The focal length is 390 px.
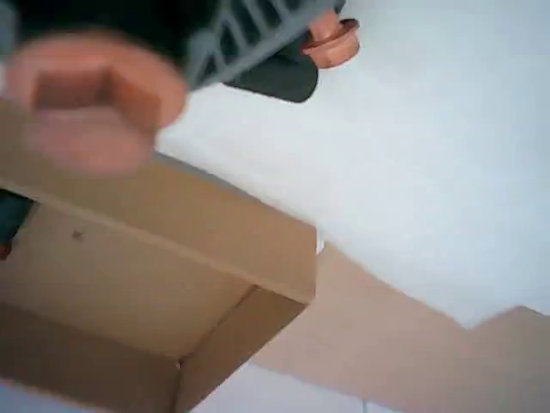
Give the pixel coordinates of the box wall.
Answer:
(214, 223)

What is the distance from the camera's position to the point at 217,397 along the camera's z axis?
23.5 cm
